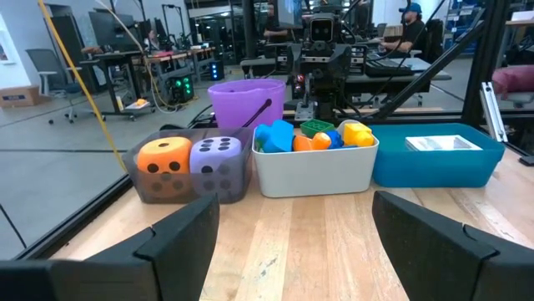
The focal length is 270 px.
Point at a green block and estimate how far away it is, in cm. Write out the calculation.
Position in the image: (314, 125)
Opposite edges: (302, 132), (327, 122)
Apparent size = sqrt((327 - 302)^2 + (132 - 122)^2) = 27 px
Real size ≈ 5.0 cm
Distance from the camera = focal length * real size / apparent size = 270 * 5.0 / 27 = 50.0 cm
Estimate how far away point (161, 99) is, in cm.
449.7
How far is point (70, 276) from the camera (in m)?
0.038
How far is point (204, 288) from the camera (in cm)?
28.8
